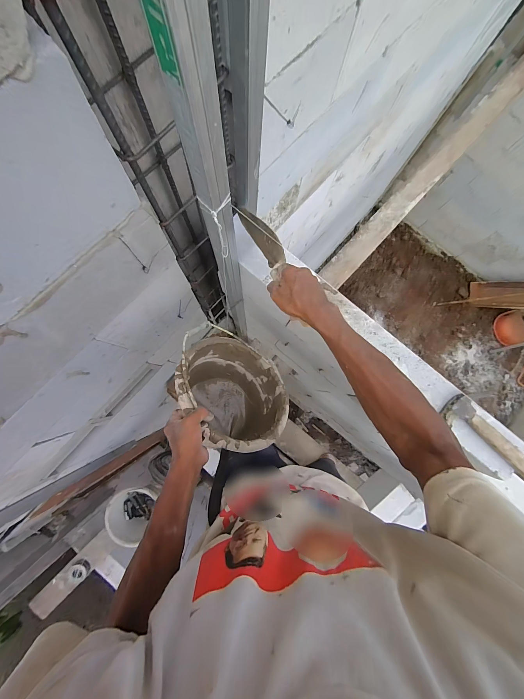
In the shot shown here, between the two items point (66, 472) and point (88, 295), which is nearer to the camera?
point (88, 295)

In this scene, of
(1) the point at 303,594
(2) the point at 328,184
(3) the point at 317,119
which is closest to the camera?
(1) the point at 303,594

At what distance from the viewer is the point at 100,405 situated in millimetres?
947

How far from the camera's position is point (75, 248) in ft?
1.27

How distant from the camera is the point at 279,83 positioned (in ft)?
1.56

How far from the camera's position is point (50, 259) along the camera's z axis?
0.37 meters

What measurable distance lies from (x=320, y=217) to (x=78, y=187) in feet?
4.68

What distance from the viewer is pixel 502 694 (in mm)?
153

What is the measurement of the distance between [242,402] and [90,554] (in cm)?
147.9

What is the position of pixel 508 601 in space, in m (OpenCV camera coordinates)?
(0.173, 0.177, 0.190)

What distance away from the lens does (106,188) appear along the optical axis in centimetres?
35.2

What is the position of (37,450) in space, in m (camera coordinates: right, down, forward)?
(-0.668, 0.299, 0.805)

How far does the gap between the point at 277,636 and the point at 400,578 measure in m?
0.13

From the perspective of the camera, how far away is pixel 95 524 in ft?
5.45

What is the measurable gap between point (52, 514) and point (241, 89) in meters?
2.05

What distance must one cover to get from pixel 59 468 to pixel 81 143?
1.27 m

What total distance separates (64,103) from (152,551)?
0.56 m

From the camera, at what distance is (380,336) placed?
626mm

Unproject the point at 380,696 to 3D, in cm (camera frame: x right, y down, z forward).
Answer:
(6.9, 20.0, 15.6)

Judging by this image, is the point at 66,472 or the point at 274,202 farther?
the point at 66,472

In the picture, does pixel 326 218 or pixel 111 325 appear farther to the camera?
pixel 326 218

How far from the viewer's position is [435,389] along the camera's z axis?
61.7 cm

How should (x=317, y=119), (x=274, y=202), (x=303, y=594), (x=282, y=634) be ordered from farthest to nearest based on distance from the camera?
(x=274, y=202) > (x=317, y=119) > (x=303, y=594) > (x=282, y=634)
